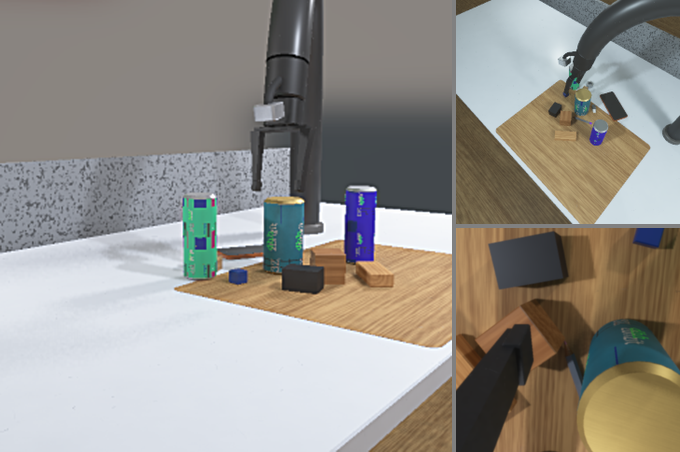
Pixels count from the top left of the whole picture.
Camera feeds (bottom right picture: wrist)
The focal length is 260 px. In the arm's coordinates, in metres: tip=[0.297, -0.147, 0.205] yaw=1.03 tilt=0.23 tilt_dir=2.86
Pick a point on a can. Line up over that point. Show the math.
Can: pixel (635, 402)
Spot straight below the gripper: (608, 301)
Offset right in the picture ≈ 0.014 m
Offset up in the picture ≈ -0.036 m
Picture right, in the arm's axes = (cos(yaw), sin(yaw)) = (cos(1.03), sin(1.03)) = (0.515, 0.857)
Picture up, in the arm's axes = (-sin(yaw), cos(yaw)) = (-0.857, 0.515)
Move = offset right × picture right + offset up × picture up = 0.014 × (0.515, 0.857) + (-0.036) × (-0.857, 0.515) = (0.038, -0.007) m
Goal = tip + move = (0.297, -0.147) + (0.038, -0.007) = (0.335, -0.154) m
Distance to move = √(0.038² + (-0.007)²) = 0.039 m
Lined up before the move (within 0.02 m)? 0.039 ≥ 0.02, so no
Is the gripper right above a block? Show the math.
Block: pixel (539, 328)
Spot straight below the gripper: (608, 301)
Offset right in the picture ≈ -0.055 m
Offset up in the picture ≈ -0.017 m
Picture right, in the arm's axes = (cos(yaw), sin(yaw)) = (cos(1.03), sin(1.03)) = (0.515, 0.857)
Picture up, in the arm's axes = (-sin(yaw), cos(yaw)) = (-0.857, 0.515)
Move = offset right × picture right + offset up × picture up = -0.055 × (0.515, 0.857) + (-0.017) × (-0.857, 0.515) = (-0.014, -0.056) m
Goal = tip + move = (0.297, -0.147) + (-0.014, -0.056) = (0.283, -0.203) m
Distance to move = √((-0.014)² + (-0.056)²) = 0.058 m
Lined up (within 0.02 m)? 0.058 ≥ 0.02, so no
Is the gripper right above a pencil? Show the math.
Pencil: pixel (573, 368)
Spot straight below the gripper: (608, 301)
Offset right in the picture ≈ -0.032 m
Offset up in the picture ≈ -0.063 m
Picture right, in the arm's axes = (cos(yaw), sin(yaw)) = (cos(1.03), sin(1.03)) = (0.515, 0.857)
Picture up, in the arm's axes = (-sin(yaw), cos(yaw)) = (-0.857, 0.515)
Move = offset right × picture right + offset up × picture up = -0.032 × (0.515, 0.857) + (-0.063) × (-0.857, 0.515) = (0.038, -0.060) m
Goal = tip + move = (0.297, -0.147) + (0.038, -0.060) = (0.335, -0.207) m
Distance to move = √(0.038² + (-0.060)²) = 0.071 m
Lined up (within 0.02 m)? 0.071 ≥ 0.02, so no
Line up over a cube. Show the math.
Cube: pixel (648, 232)
Spot straight below the gripper: (608, 301)
Offset right in the picture ≈ 0.032 m
Offset up in the picture ≈ 0.059 m
Picture right, in the arm's axes = (cos(yaw), sin(yaw)) = (cos(1.03), sin(1.03)) = (0.515, 0.857)
Picture up, in the arm's axes = (-sin(yaw), cos(yaw)) = (-0.857, 0.515)
Move = offset right × picture right + offset up × picture up = 0.032 × (0.515, 0.857) + 0.059 × (-0.857, 0.515) = (-0.034, 0.058) m
Goal = tip + move = (0.297, -0.147) + (-0.034, 0.058) = (0.263, -0.089) m
Distance to move = √((-0.034)² + 0.058²) = 0.067 m
Lined up before the move (within 0.02 m)? 0.067 ≥ 0.02, so no
